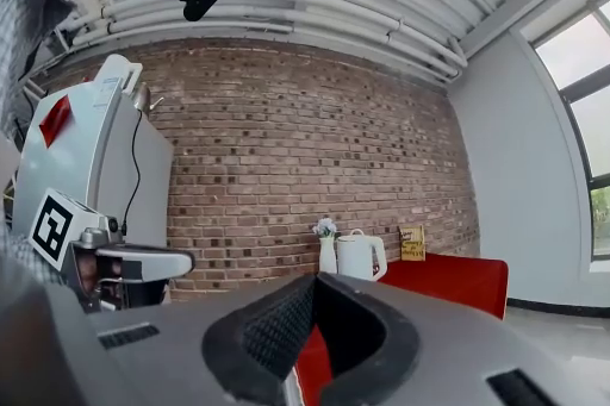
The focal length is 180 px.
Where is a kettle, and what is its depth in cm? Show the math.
Position in the image: (355, 247)
Endpoints: (337, 255), (385, 255)
Size in the image = 385 - 337 = 48 px
True size ≈ 18.7 cm
Depth = focal length · true size / size in the image = 180 · 18.7 / 48 = 70.1 cm
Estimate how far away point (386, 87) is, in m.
1.481
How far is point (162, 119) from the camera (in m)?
0.899
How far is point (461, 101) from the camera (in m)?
1.669
